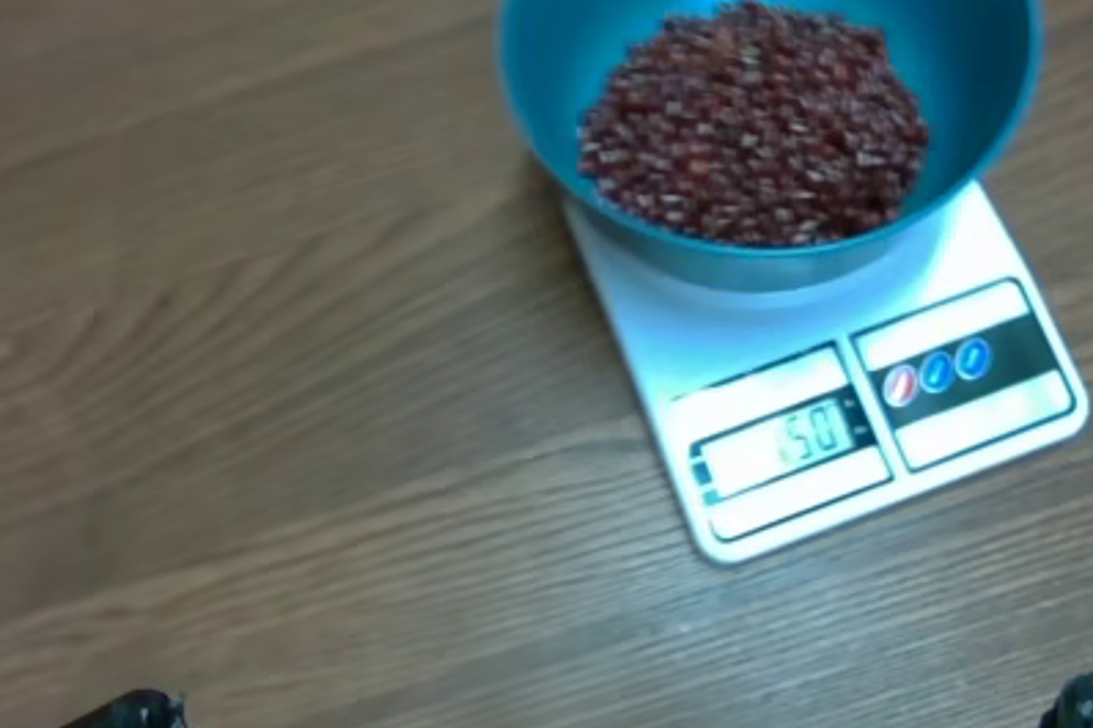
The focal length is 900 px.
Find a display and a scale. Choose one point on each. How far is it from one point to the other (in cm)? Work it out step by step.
Display: at (800, 438), depth ≈ 32.3 cm
Scale: at (836, 394), depth ≈ 32.5 cm
Difference across the image ≈ 2.1 cm
Depth difference = 32.5 - 32.3 = 0.2 cm
Straight-line distance = √(difference across the image² + depth difference²) = √(2.1² + 0.2²) = 2.1 cm
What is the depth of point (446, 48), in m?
0.408
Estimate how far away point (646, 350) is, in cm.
33.2
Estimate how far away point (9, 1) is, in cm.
43.5
